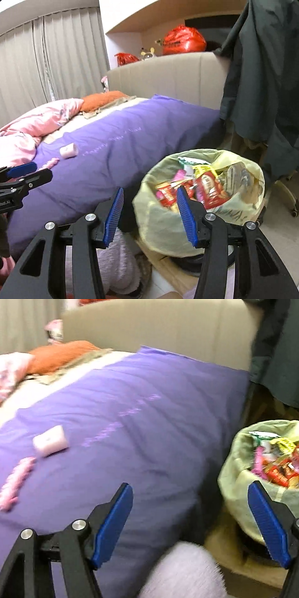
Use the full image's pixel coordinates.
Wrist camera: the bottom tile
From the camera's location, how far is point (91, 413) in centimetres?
50.1

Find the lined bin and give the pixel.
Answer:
(235,469)

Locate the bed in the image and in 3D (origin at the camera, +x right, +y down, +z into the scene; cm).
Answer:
(133, 437), at (-3.3, -2.1, 40.3)

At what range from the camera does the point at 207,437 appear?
1.287 ft

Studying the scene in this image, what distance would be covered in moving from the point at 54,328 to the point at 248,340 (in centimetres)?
202.1

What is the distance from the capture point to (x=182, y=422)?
1.416 feet

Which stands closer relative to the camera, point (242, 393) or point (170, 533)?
point (170, 533)

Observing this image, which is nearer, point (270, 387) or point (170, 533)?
point (170, 533)

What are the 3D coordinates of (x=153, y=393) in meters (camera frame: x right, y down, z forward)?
(0.008, -0.162, 0.557)

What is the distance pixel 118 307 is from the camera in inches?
35.97

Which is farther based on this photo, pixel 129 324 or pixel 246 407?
pixel 129 324

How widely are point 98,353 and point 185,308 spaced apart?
0.523 metres

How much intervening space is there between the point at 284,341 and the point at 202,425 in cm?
46.1

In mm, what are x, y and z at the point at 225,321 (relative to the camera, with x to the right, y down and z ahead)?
(301, -551, 662)

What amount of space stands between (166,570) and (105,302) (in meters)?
1.330

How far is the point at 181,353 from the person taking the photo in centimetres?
86.6

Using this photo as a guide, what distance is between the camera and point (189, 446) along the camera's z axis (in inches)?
14.66

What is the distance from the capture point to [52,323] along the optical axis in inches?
66.12

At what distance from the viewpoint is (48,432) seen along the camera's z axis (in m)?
0.391
